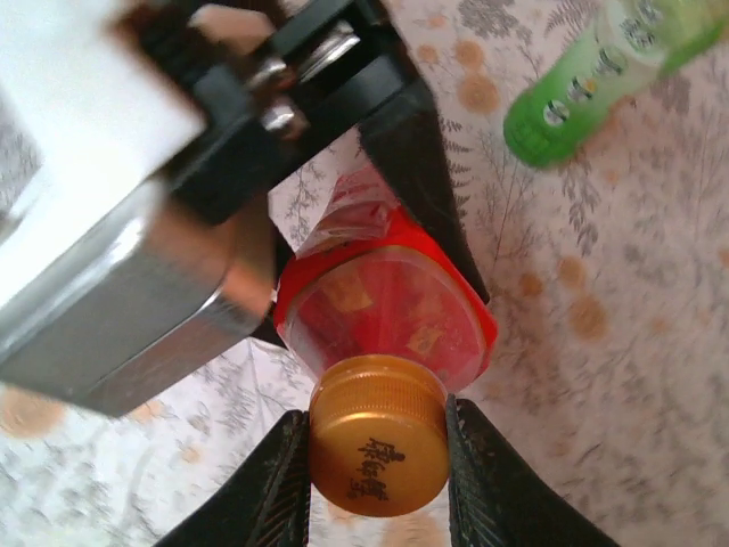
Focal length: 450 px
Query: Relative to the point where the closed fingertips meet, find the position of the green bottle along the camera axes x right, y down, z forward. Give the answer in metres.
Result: 0.148, -0.164, 0.148
